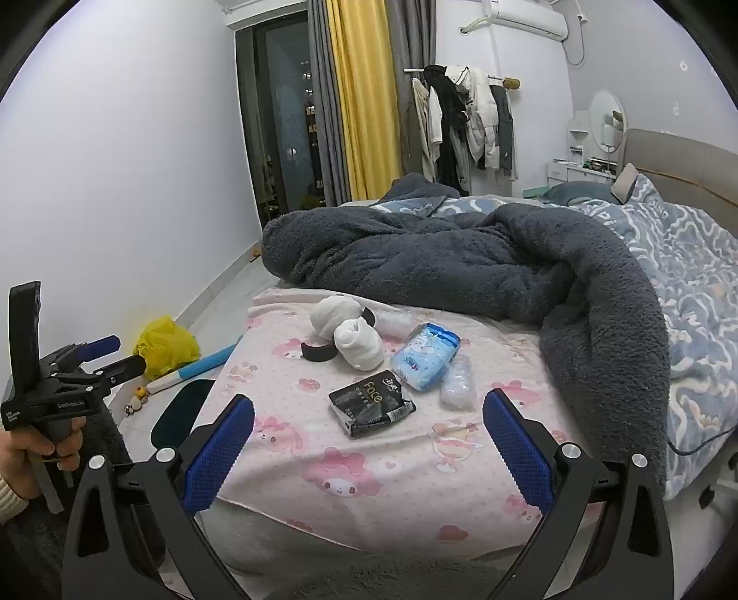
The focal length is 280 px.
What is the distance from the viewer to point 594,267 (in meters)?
0.228

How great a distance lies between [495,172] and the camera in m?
2.000

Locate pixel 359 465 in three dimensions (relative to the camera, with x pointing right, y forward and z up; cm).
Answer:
(-0.8, 23.2, -14.1)

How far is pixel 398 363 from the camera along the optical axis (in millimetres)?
319

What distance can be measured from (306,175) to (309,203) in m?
0.282

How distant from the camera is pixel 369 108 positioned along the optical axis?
1.718 m

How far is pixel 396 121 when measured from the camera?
1.765 meters

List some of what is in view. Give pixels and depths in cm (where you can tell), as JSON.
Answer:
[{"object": "grey fleece duvet", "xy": [461, 263], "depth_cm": 43.2}, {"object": "black tape ring", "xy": [318, 353]}]

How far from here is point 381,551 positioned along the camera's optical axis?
0.205 metres

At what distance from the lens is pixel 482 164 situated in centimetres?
195.5

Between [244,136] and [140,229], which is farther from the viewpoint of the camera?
[244,136]

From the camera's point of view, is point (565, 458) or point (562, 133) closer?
point (565, 458)

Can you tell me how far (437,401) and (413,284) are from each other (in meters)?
0.213

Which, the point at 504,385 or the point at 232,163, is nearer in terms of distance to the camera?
the point at 504,385

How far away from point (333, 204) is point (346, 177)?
23.8 centimetres

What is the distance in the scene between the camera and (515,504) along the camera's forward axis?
0.620ft

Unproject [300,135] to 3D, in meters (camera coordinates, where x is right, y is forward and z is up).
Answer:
(-0.620, 2.206, 1.618)

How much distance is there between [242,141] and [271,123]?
304mm
